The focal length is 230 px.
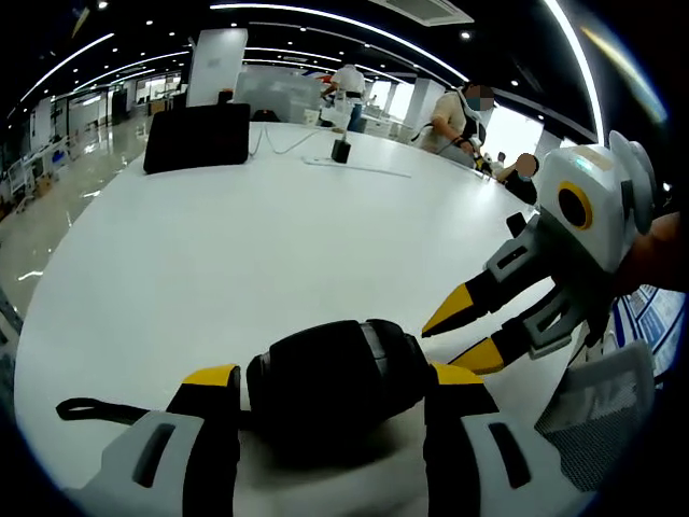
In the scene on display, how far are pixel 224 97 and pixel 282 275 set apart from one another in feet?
17.93

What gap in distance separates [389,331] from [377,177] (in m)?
0.51

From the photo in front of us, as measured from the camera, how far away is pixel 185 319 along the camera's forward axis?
156 mm

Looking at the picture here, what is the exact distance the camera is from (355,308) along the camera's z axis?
21.2 cm

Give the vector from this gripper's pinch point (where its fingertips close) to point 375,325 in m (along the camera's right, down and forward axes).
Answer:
(0.011, -0.033, -0.028)

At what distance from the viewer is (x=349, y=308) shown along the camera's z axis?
0.690 ft

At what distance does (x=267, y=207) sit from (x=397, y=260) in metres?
0.19

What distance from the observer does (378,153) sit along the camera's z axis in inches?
30.24

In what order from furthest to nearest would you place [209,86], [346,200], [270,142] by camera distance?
1. [209,86]
2. [270,142]
3. [346,200]

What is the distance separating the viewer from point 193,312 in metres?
0.16

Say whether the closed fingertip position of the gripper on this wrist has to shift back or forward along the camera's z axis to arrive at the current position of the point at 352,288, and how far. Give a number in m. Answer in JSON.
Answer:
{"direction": "forward", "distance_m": 0.116}

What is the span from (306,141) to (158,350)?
70.1 centimetres

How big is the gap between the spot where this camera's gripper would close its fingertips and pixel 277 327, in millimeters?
83

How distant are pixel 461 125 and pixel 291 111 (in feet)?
3.77

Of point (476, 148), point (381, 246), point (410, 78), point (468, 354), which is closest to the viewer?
point (468, 354)

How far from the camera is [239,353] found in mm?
152

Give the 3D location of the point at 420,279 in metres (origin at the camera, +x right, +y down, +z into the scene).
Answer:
(0.099, 0.022, 0.266)

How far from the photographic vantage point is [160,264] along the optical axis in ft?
0.62

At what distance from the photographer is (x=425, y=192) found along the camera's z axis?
0.54 m

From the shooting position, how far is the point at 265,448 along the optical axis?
10.2cm

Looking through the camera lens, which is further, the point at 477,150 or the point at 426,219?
the point at 477,150

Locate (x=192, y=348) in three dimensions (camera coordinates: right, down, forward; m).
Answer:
(-0.114, 0.067, 0.140)

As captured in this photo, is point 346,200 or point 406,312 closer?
point 406,312

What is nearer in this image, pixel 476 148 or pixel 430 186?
pixel 430 186

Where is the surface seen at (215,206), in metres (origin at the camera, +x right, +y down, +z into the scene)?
(-0.177, -0.079, 0.285)

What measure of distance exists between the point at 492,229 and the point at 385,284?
0.44m

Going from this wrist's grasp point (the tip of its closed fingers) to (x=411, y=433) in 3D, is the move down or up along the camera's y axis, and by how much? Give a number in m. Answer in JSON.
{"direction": "down", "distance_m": 0.072}
